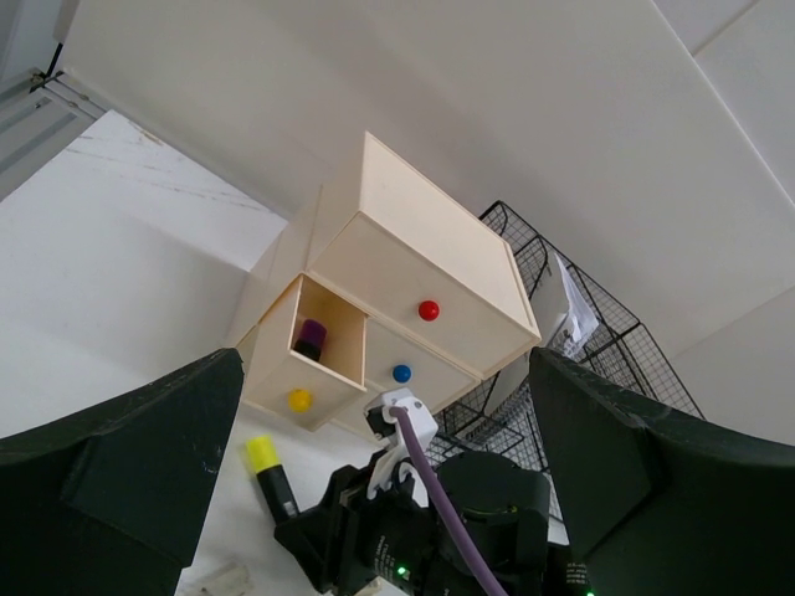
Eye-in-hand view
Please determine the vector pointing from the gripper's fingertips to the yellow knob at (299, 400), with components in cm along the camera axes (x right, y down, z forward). (-7.4, 5.9, 23.5)
